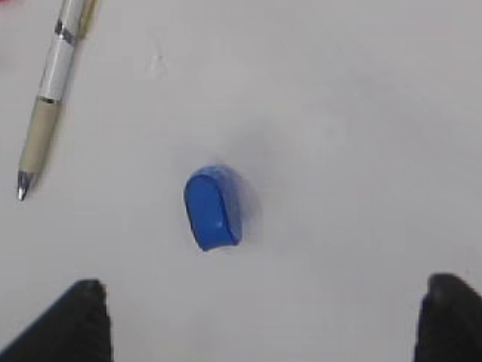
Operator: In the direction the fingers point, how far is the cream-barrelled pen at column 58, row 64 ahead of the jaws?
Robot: 26.0 cm.
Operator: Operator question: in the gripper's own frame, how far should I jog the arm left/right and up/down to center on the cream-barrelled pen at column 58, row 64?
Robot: Left: 9.8 cm; down: 4.3 cm.
